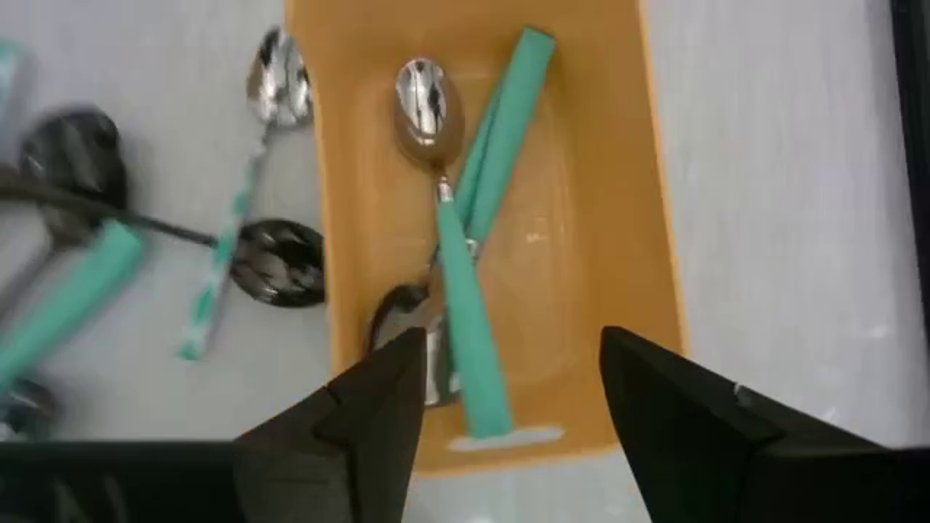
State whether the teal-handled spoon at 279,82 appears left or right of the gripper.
left
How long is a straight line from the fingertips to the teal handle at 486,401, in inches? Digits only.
3.6
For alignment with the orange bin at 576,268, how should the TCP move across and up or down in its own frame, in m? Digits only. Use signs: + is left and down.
-0.049, 0.036
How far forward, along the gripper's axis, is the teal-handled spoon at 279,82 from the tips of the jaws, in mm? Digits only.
159
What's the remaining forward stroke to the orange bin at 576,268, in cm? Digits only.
14.2
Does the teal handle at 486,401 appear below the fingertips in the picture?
yes
